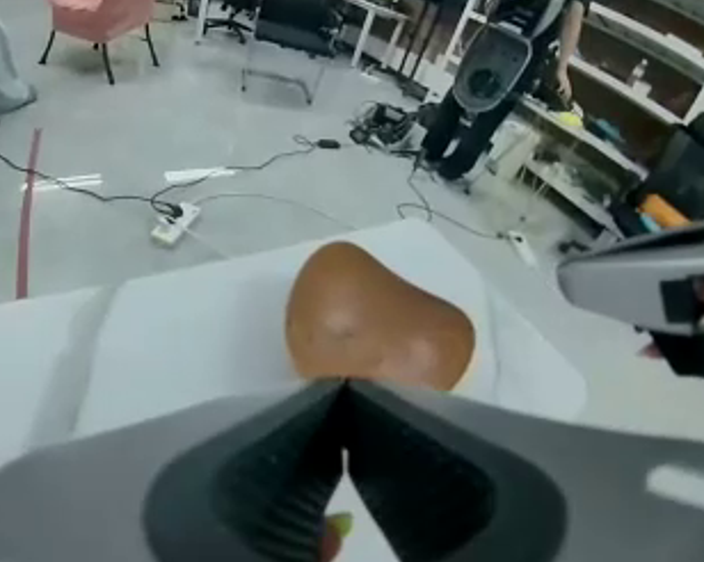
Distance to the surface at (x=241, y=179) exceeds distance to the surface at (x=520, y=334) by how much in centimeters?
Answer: 72.6
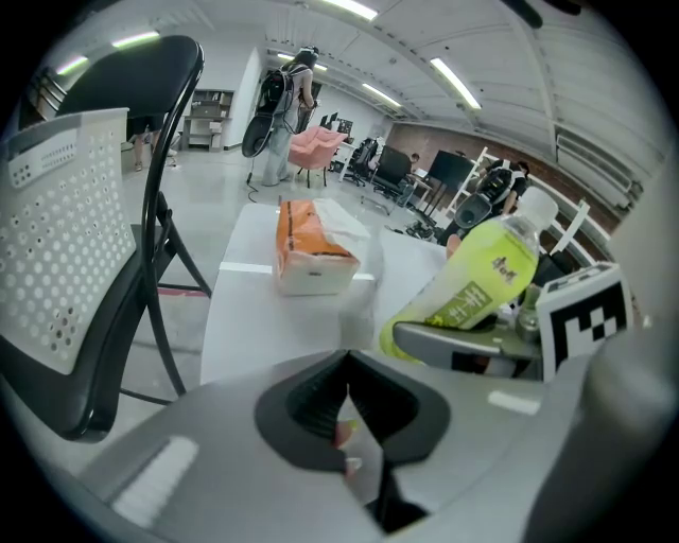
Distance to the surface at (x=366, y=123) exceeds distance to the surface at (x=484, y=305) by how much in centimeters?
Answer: 411.9
